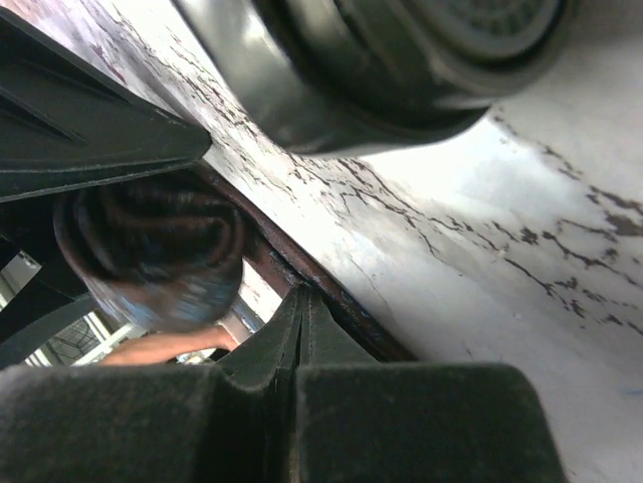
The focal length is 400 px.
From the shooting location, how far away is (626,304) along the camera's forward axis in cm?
5.0

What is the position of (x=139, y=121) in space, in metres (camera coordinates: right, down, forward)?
(-0.060, -0.040, 0.128)

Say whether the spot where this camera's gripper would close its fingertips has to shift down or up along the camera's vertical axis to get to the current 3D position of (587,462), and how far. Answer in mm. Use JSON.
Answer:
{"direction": "down", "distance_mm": 27}

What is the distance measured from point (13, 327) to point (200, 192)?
10.1 centimetres

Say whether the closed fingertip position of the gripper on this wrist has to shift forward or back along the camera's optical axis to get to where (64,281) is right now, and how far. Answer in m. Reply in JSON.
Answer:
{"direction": "forward", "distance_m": 0.025}

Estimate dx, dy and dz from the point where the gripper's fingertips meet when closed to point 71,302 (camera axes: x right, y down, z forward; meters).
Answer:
(-0.104, 0.006, 0.021)

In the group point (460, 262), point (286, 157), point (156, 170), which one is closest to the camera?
point (460, 262)

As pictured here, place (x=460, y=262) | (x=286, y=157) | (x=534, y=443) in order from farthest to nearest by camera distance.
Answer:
(x=286, y=157), (x=460, y=262), (x=534, y=443)

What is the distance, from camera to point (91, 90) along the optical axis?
0.433 feet

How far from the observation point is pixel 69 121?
123 millimetres

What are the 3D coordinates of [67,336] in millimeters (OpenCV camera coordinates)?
(-1416, 512, 2154)

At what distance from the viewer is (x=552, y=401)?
0.257ft

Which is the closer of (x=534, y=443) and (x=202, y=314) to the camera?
(x=534, y=443)

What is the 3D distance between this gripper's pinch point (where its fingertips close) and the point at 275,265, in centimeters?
1.9

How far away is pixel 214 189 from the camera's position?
0.154 metres

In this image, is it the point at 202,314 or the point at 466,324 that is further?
the point at 202,314

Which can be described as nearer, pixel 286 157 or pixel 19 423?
pixel 19 423

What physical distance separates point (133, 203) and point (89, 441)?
0.409ft

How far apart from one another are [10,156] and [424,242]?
118mm

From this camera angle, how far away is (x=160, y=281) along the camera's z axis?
0.134 metres

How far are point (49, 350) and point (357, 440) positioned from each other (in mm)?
2627

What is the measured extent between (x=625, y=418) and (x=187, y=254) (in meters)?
0.124

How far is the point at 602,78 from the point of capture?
0.036 metres

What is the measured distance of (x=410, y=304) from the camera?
3.88 inches

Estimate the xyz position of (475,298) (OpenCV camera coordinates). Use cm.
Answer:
(2.9, 1.0, 7.5)

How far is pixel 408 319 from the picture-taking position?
0.347 feet

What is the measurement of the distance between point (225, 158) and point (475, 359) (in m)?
0.099
